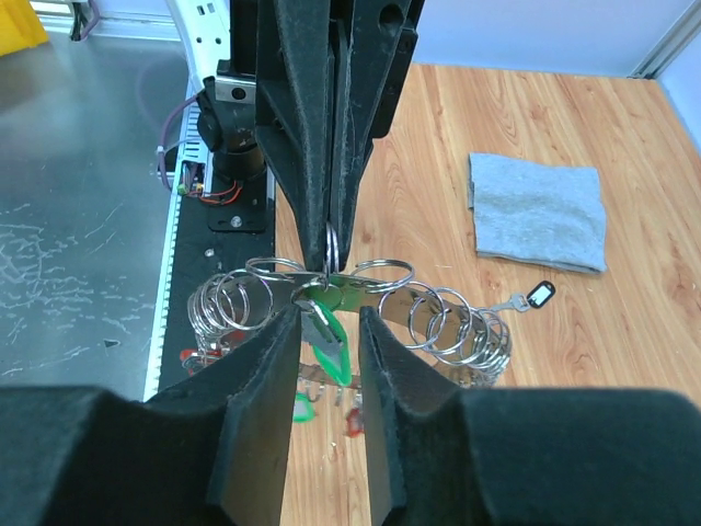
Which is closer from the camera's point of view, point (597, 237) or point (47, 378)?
point (47, 378)

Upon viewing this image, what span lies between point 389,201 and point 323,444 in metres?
0.317

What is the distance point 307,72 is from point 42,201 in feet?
1.704

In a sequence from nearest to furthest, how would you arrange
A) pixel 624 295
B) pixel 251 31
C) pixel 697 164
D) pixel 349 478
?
pixel 251 31
pixel 349 478
pixel 624 295
pixel 697 164

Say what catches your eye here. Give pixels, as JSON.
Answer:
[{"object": "green tag", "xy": [336, 349]}]

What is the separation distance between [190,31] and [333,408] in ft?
1.317

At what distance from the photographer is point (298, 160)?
5.97 inches

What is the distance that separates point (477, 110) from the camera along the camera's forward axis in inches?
27.19

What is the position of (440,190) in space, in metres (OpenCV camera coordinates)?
(0.132, -0.099, 0.602)

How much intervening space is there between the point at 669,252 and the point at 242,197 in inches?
23.78

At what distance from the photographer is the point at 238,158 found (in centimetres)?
50.3

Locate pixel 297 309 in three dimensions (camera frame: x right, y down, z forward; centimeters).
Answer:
(-1.7, 1.7, 14.6)

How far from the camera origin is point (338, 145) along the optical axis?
134 mm

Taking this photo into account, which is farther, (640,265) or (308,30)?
(640,265)

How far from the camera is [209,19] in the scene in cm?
40.8

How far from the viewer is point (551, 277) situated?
0.559m

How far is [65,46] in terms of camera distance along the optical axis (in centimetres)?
63.0

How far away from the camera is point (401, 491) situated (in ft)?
0.212
